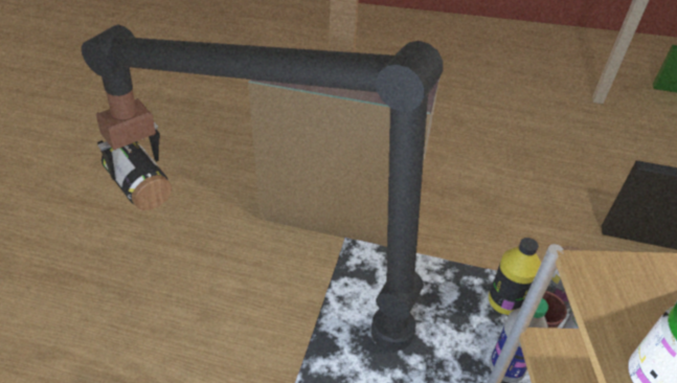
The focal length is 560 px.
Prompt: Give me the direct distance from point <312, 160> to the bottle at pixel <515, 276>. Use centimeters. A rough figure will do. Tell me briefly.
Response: Roughly 112 cm.

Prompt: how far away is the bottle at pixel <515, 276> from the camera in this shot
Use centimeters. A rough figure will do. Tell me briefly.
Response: I'd say 95 cm.

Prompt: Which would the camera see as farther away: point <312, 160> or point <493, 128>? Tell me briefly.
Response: Looks like point <493, 128>.

